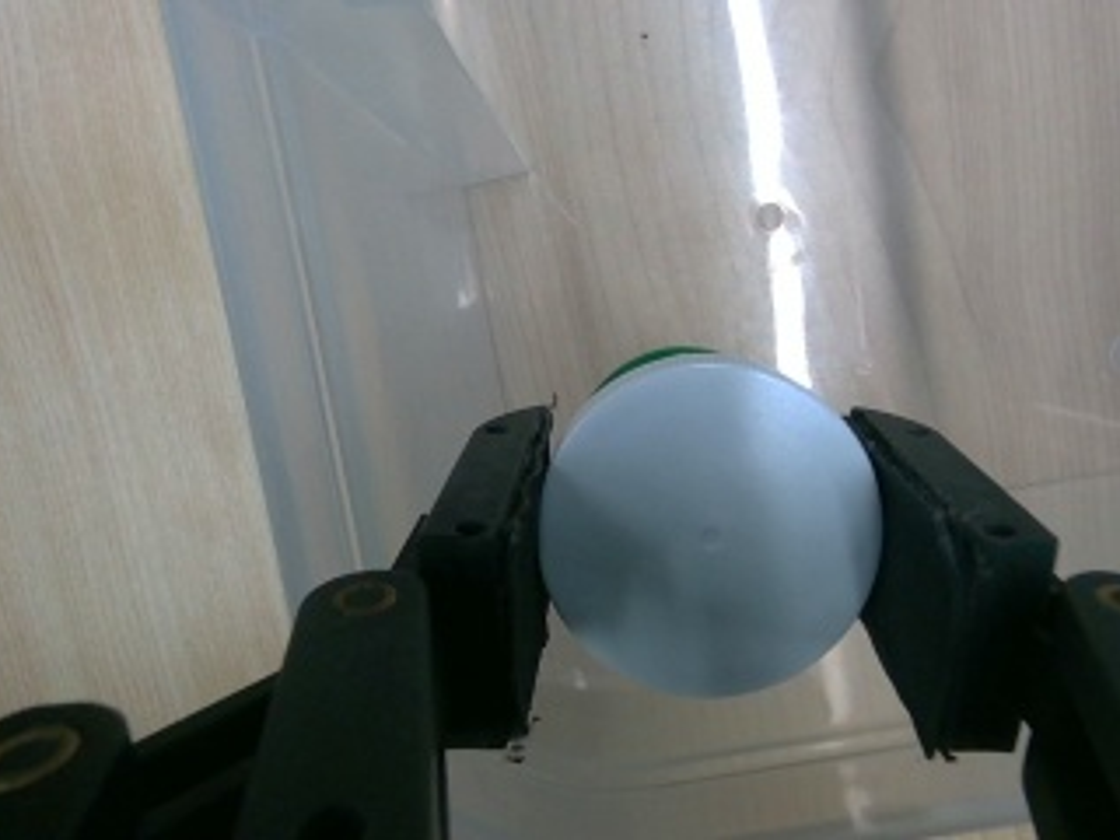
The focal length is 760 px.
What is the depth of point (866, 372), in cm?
17.8
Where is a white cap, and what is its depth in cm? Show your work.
Position in the image: (712, 498)
Opposite edges: (657, 688), (763, 369)
Size in pixels = √((763 − 657)² + (688 − 369)²) = 336 px
Actual size ≈ 3.7 cm
Depth = focal length × actual size ÷ size in pixels = 760 × 3.7 ÷ 336 = 8.4 cm
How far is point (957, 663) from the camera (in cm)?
7.1
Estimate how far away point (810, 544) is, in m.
0.083
